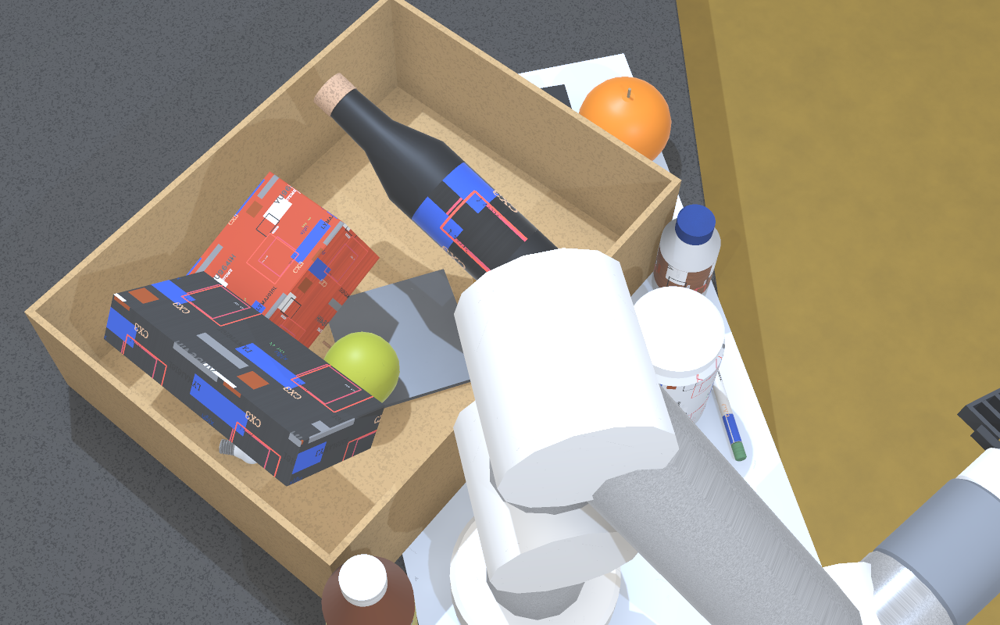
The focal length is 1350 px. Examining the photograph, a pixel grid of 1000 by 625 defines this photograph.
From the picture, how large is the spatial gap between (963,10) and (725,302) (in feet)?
2.391

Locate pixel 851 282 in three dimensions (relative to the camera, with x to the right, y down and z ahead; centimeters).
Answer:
(52.7, -4.5, 202.4)

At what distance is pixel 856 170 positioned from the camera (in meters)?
2.124

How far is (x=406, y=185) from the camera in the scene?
3.276 ft

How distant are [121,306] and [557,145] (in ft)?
1.261

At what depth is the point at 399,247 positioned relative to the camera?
1.149 meters

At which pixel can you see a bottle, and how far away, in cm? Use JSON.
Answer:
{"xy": [687, 251], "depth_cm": 106.2}

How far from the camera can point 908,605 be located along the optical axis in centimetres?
84.1

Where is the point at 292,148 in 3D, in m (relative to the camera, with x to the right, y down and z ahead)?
(-0.176, -0.139, 1.144)

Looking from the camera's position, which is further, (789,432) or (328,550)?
(789,432)

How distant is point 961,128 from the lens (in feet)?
7.110

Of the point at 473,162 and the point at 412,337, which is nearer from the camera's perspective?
the point at 412,337

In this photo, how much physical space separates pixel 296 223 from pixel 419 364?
6.14 inches

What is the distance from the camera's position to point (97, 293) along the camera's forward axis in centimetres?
103.2

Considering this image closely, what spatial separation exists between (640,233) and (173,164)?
43.0 cm

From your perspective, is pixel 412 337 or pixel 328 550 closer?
pixel 328 550

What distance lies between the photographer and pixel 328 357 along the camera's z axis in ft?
3.392

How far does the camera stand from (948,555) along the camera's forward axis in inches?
33.53
